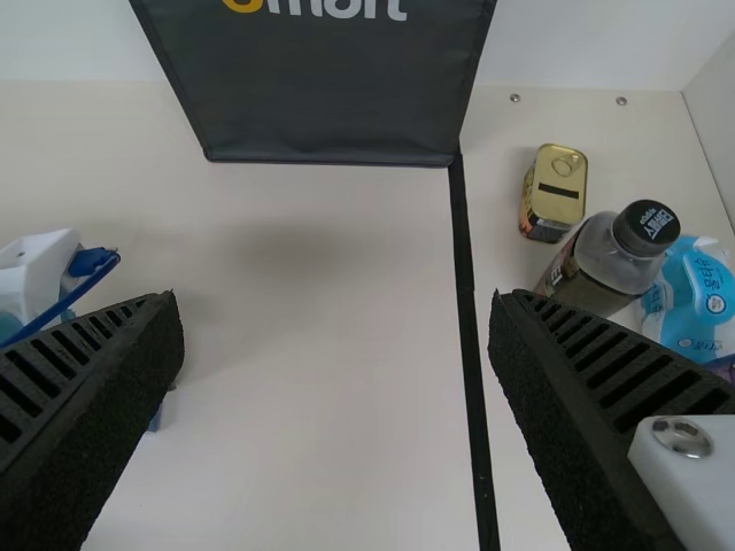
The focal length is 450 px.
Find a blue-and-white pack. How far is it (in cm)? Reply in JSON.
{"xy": [687, 309], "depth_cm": 41.3}
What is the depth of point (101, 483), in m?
0.077
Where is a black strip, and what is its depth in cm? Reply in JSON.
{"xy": [486, 511], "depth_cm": 38.9}
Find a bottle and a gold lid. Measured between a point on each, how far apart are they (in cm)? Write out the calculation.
Bottle: at (605, 266), depth ~ 34.5 cm
Gold lid: at (559, 178), depth ~ 48.3 cm
Difference in the image plane ~ 10.0 cm
Depth difference = 48.3 - 34.5 = 13.8 cm
Distance = sqrt(difference in the image plane**2 + depth difference**2) = sqrt(10.0**2 + 13.8**2) = 17.0 cm
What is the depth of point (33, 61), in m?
0.574
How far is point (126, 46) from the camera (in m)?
0.555
